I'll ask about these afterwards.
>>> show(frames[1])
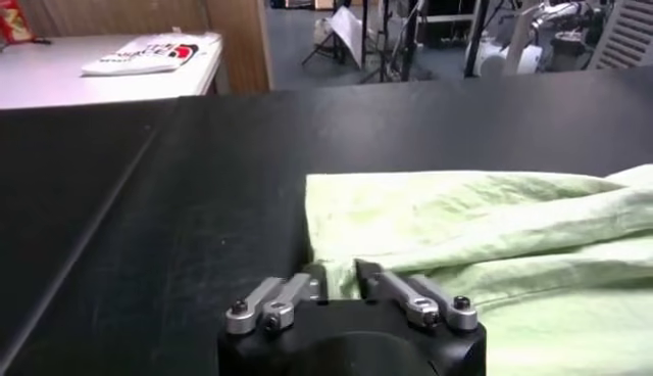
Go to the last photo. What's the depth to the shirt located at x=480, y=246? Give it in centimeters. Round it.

27 cm

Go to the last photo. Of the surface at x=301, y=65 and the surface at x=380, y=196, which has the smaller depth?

the surface at x=380, y=196

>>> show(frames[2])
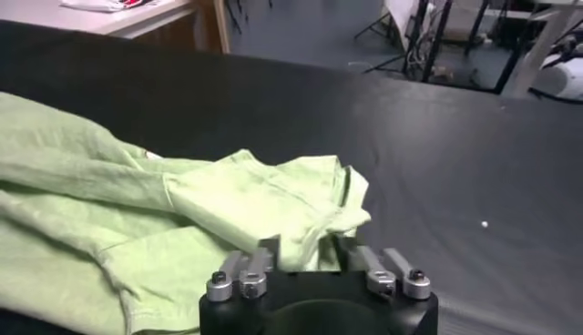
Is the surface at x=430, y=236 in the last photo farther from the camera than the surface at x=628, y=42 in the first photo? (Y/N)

N

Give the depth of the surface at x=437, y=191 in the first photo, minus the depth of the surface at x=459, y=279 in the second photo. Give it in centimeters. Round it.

7 cm

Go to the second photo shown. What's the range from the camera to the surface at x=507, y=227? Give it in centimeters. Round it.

30 cm

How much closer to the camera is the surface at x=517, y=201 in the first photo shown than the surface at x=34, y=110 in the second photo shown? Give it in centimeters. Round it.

7 cm

